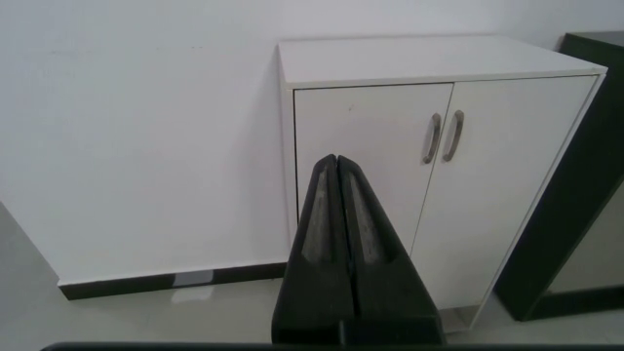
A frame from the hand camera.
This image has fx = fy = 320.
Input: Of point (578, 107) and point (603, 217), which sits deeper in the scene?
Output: Point (603, 217) is further away.
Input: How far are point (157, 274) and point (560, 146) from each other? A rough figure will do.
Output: Around 39 inches, point to point.
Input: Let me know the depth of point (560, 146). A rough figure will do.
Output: 21 inches or so.
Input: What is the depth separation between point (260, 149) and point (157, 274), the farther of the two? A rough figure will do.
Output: Point (157, 274) sits 7 inches further back.
